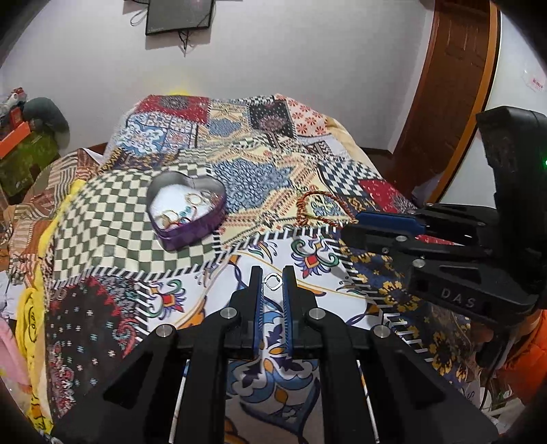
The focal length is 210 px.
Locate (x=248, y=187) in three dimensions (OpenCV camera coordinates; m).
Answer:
(-0.038, -0.048, 0.304)

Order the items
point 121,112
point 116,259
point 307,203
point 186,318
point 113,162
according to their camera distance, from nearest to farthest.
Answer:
point 186,318 < point 116,259 < point 307,203 < point 113,162 < point 121,112

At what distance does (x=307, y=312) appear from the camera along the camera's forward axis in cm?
8.0

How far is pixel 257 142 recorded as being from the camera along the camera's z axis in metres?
0.40

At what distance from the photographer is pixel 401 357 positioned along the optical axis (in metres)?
0.05

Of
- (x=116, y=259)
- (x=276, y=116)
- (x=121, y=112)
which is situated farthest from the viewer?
(x=121, y=112)

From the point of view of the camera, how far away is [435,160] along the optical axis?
1379mm

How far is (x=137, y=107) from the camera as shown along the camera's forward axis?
0.50 meters

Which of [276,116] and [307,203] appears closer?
[307,203]

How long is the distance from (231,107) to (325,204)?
58.9 cm

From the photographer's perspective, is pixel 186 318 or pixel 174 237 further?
pixel 174 237

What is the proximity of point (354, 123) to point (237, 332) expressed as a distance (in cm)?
200.8

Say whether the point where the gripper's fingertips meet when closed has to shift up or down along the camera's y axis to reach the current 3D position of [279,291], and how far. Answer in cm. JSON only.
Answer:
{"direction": "down", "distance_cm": 2.3}

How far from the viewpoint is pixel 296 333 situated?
7.2 cm

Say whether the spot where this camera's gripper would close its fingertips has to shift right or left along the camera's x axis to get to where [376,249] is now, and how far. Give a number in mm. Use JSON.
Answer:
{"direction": "right", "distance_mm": 69}

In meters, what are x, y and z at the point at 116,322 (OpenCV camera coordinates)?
(-0.137, 0.089, 0.128)

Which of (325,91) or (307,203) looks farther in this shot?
(325,91)

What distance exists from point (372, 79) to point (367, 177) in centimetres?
162.5

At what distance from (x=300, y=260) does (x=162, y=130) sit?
50.3 cm

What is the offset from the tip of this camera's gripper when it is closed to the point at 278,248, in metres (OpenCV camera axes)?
(0.005, -0.008, 0.065)

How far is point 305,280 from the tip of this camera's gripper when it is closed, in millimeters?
54

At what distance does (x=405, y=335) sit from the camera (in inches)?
4.69

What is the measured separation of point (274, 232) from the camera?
0.689 feet

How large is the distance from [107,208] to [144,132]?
32.3 centimetres

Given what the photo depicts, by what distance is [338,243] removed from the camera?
0.21m

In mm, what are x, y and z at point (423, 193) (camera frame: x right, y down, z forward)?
(1179, -209, 1352)

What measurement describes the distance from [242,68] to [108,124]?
101.6 centimetres
